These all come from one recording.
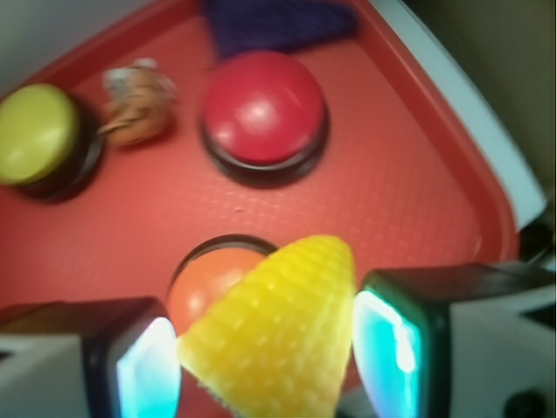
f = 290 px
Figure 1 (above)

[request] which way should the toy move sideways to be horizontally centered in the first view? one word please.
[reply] right
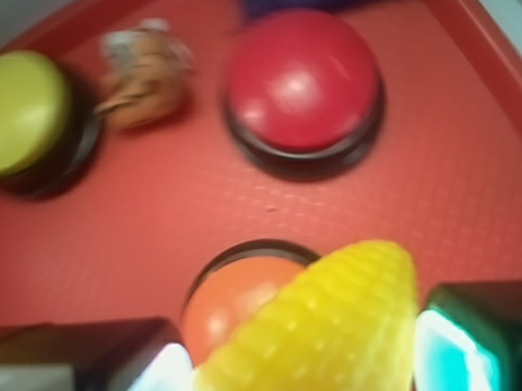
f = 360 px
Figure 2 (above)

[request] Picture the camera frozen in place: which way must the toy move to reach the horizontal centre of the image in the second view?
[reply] right
